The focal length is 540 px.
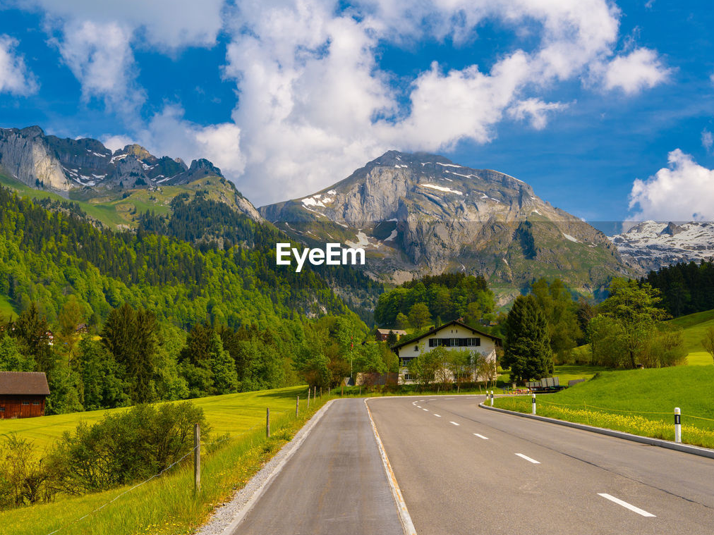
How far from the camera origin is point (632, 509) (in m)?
8.80

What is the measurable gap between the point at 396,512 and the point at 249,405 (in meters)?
65.3

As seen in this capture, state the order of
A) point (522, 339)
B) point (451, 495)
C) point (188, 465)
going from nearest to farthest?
point (451, 495) < point (188, 465) < point (522, 339)

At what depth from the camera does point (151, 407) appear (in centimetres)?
2777

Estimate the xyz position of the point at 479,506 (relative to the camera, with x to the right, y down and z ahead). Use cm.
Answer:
(219, 425, 961)

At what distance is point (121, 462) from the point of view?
86.8 feet

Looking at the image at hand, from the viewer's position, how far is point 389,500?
34.6 ft

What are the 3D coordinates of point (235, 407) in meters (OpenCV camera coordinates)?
(-15.19, 17.70, 69.77)

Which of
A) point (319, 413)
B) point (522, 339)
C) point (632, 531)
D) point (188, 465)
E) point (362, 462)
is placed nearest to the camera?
point (632, 531)

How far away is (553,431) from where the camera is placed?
22.8m

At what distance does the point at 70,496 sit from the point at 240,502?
18754 mm

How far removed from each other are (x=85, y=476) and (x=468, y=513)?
2318 cm

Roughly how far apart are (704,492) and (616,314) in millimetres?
74217

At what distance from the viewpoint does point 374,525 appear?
28.6ft

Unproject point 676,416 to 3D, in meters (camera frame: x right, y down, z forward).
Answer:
(10.58, 4.93, 17.40)

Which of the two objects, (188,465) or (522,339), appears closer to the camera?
(188,465)

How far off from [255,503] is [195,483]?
1564 mm

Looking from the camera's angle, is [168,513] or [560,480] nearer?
[168,513]

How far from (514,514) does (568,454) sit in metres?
7.84

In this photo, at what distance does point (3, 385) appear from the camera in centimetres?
7841

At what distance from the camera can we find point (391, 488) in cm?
1177

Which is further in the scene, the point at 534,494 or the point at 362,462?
the point at 362,462

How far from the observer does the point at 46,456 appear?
2794 cm
